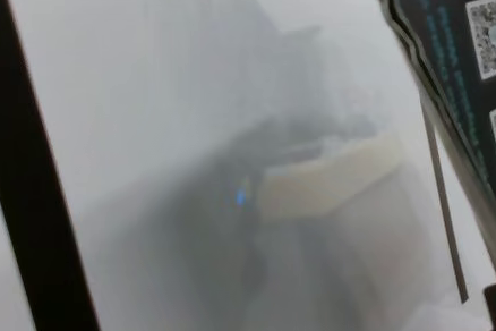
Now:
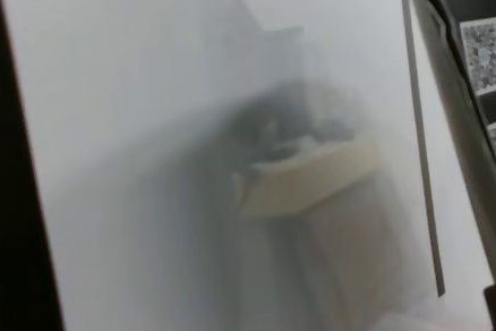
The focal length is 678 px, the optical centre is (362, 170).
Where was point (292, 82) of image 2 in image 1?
[313, 83]
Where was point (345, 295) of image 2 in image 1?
[378, 289]
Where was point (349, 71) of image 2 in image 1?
[369, 68]
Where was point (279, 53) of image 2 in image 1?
[298, 56]
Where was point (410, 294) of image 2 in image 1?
[443, 284]
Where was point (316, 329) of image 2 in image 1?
[350, 324]
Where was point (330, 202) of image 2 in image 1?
[357, 198]
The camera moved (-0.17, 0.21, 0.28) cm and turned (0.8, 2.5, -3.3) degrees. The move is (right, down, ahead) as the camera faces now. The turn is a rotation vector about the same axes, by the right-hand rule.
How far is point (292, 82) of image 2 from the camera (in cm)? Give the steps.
Match in image 1: (313, 83)
Lens distortion: small
With the camera's turn undone = (313, 83) rotated by (-0.8, -2.5, 3.3) degrees = (288, 89)
Disparity in y = 89 - 82 = 7 px, too small to triangulate
Depth: about 24.1 cm
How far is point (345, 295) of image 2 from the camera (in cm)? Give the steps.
Match in image 1: (378, 289)
Lens distortion: small
With the camera's turn undone = (378, 289) rotated by (-0.8, -2.5, 3.3) degrees = (341, 299)
Disparity in x = 341 - 345 = -4 px, too small to triangulate
Depth: about 27.3 cm
